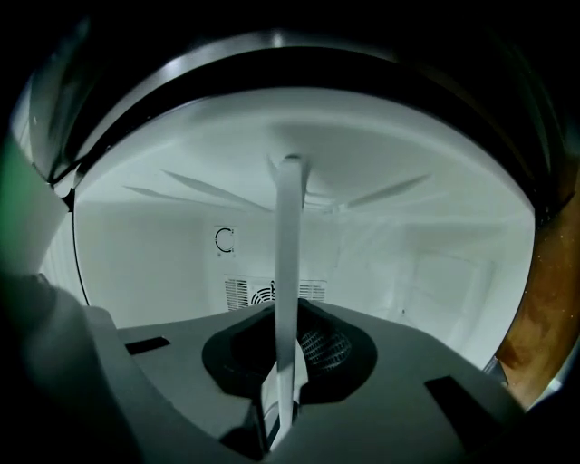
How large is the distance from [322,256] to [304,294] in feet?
0.26

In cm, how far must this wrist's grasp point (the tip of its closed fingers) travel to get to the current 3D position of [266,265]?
13.9

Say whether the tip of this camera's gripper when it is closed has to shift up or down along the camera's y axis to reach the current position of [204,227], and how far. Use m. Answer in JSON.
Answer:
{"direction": "up", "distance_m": 0.059}

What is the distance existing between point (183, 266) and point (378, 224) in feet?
1.30

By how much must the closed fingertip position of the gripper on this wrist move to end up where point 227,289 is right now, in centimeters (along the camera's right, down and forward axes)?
(-12.3, 6.5, 14.2)

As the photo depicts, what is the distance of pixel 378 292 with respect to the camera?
0.754ft

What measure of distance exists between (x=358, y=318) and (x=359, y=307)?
8.43 inches

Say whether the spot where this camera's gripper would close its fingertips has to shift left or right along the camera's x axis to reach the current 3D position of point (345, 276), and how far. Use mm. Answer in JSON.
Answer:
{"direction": "right", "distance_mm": 106}

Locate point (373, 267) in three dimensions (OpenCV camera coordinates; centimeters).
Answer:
(15.3, 6.9, 22.8)

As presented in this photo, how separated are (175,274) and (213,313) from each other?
12.0cm

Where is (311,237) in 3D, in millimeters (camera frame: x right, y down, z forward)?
(34, 12, 233)

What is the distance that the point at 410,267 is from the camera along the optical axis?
0.20 metres

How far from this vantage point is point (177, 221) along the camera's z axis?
237 millimetres

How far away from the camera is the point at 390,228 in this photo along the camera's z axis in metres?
0.22

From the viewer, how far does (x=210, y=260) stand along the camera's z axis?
0.807ft

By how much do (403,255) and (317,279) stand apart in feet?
0.56

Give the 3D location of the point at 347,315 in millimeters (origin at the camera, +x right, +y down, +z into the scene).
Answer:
(36, 54, 75)

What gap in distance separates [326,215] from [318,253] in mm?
68

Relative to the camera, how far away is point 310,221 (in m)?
0.23

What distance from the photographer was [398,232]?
0.22 metres

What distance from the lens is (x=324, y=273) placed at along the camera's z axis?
236 millimetres

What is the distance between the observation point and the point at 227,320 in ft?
0.22
